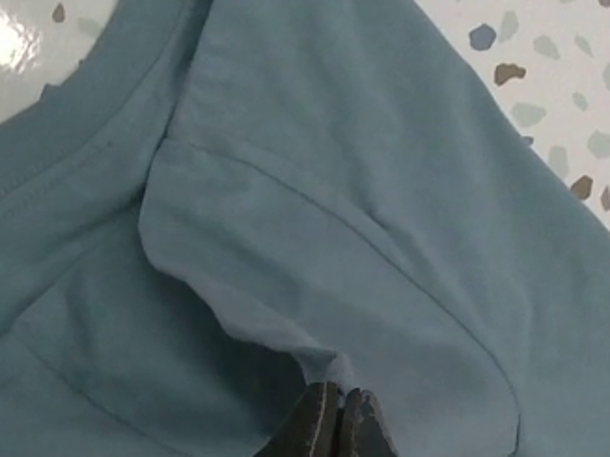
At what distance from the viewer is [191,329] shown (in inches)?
11.66

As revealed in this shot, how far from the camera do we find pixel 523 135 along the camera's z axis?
35.7 centimetres

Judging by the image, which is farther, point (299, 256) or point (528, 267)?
point (528, 267)

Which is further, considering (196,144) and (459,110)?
(459,110)

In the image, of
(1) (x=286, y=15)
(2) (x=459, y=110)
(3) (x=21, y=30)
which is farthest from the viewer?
(2) (x=459, y=110)

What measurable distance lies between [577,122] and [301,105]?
0.503ft

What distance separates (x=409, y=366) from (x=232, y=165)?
0.377ft

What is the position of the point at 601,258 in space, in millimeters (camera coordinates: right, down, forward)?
(155, 15, 365)

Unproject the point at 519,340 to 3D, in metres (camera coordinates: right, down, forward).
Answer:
(0.108, 0.056, 0.354)

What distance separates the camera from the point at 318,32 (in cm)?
31.2

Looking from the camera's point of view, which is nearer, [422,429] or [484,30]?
[422,429]

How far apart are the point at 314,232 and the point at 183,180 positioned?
5.7 cm

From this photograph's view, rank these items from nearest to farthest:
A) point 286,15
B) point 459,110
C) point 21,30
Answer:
point 21,30
point 286,15
point 459,110

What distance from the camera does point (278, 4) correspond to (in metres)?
0.30

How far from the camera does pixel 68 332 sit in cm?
27.6

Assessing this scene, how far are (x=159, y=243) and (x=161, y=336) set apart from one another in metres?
0.04

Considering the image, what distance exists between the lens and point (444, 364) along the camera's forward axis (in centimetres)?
32.2

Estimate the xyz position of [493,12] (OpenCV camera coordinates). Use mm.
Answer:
(91, -103, 348)

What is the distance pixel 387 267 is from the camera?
0.32 meters

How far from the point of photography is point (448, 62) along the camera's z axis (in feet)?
1.07

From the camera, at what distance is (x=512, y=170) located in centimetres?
34.6

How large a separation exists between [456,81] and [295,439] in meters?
0.25

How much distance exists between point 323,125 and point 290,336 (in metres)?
0.09
